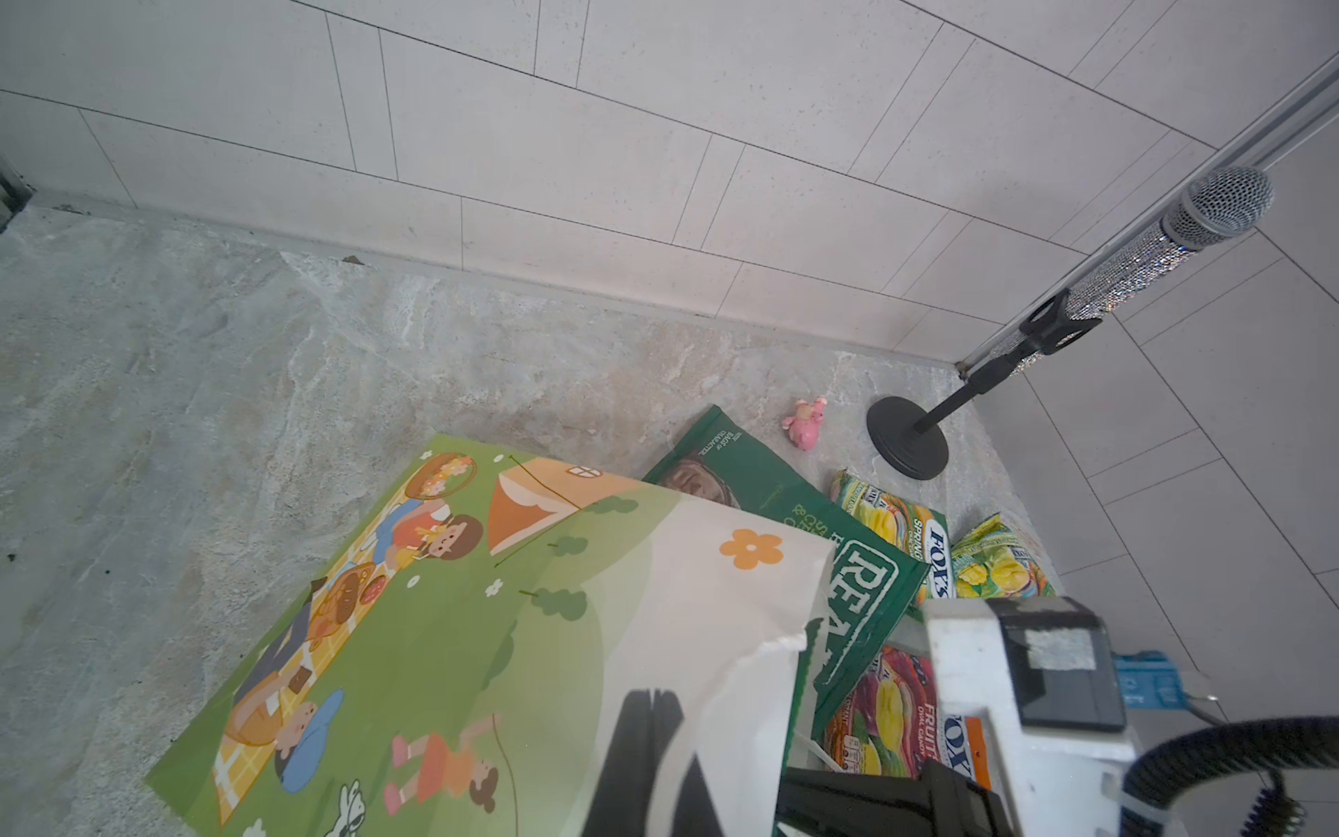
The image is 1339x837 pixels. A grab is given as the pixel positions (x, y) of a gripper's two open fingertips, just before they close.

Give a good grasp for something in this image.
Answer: [[776, 420], [822, 441]]

